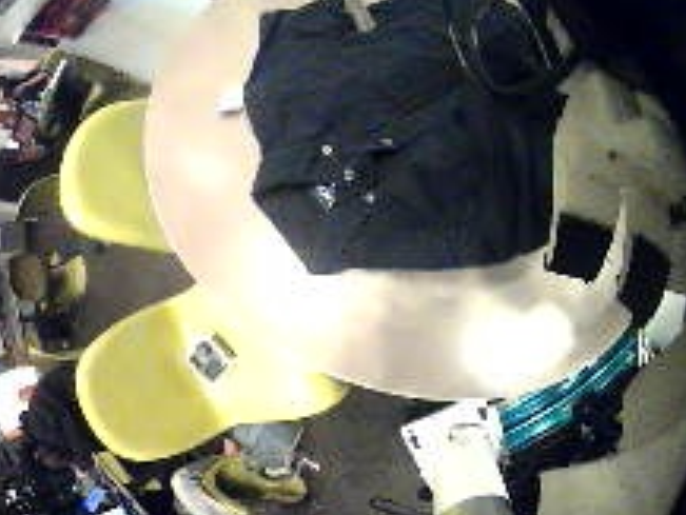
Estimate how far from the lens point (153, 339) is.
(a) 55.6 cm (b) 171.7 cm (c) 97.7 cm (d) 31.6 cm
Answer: a
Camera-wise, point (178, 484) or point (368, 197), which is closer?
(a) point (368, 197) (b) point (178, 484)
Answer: a
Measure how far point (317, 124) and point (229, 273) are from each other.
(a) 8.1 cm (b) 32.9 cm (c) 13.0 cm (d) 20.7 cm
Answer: d
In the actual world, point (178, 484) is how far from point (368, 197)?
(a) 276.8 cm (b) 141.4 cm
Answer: b
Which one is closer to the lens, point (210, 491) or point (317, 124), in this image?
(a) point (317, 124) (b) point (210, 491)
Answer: a
